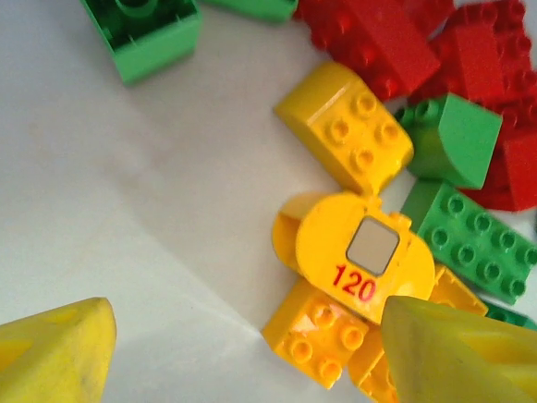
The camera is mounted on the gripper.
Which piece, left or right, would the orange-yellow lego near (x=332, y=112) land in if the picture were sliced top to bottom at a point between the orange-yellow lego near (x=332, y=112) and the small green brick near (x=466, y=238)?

Left

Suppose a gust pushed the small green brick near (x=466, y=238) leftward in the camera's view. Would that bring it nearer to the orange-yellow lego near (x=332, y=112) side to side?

Yes

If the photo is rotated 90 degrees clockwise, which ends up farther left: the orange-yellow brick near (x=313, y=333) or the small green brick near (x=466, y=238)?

The orange-yellow brick

